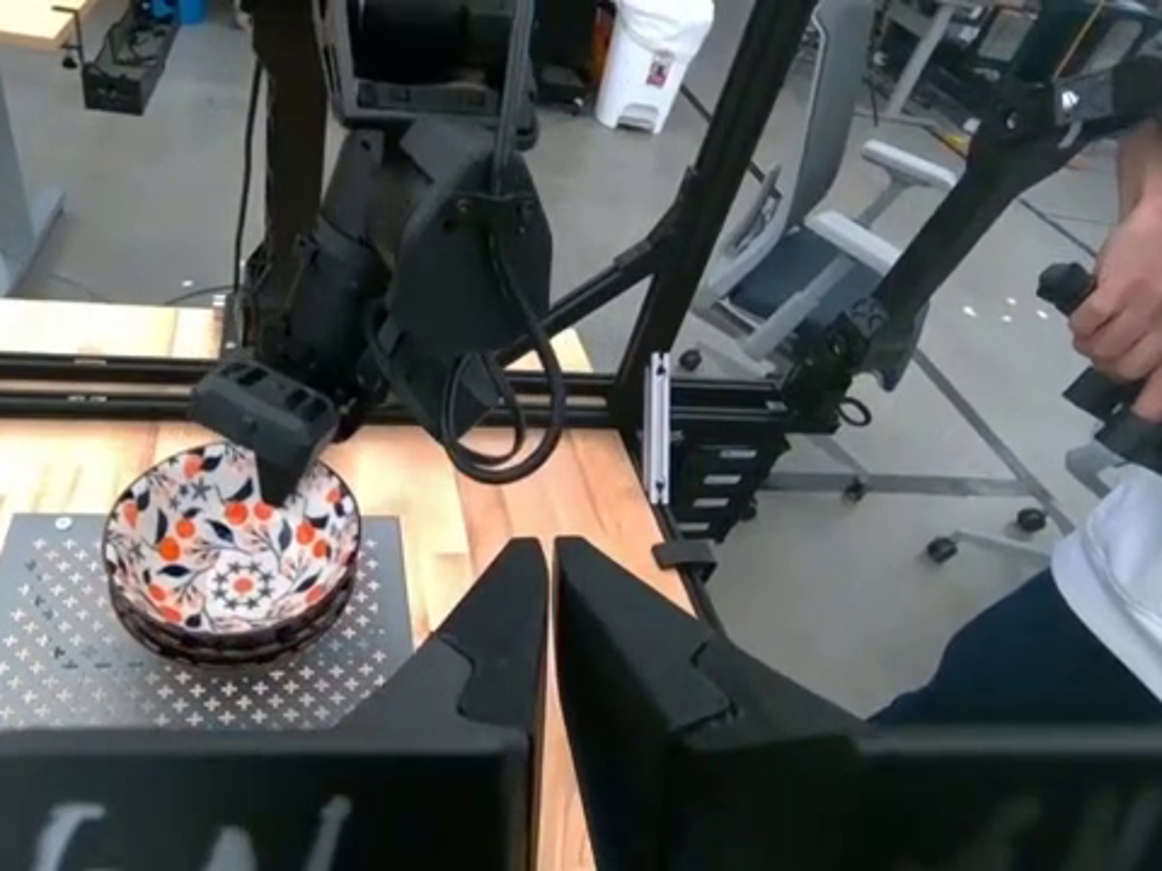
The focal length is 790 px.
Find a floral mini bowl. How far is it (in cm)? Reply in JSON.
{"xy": [228, 567], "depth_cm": 42.7}
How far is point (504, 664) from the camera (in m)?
0.069
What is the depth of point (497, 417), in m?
0.843
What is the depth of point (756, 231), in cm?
199.3
